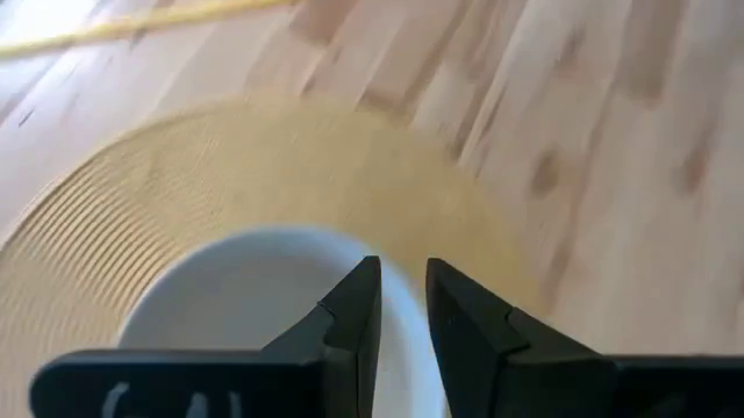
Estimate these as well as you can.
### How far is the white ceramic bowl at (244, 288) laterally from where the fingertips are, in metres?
0.088 m left

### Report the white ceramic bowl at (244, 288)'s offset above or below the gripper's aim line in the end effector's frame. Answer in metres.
0.063 m down

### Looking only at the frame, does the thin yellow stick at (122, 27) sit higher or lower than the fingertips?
Higher

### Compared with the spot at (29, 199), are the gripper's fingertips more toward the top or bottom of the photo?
Bottom

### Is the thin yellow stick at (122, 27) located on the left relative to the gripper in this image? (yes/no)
Yes

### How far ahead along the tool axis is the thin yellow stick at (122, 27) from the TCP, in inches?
10.7 in

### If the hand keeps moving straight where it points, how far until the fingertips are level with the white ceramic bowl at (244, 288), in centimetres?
9.8 cm

